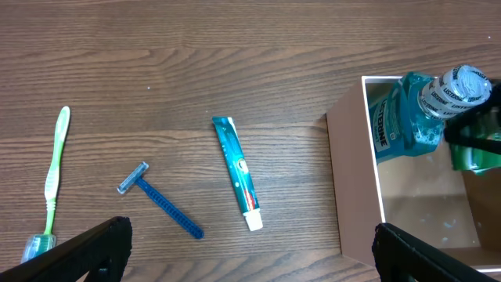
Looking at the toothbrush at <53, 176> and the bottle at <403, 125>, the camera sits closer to the bottle.
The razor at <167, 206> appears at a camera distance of 0.299 meters.
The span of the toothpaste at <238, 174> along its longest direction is 0.144 meters.
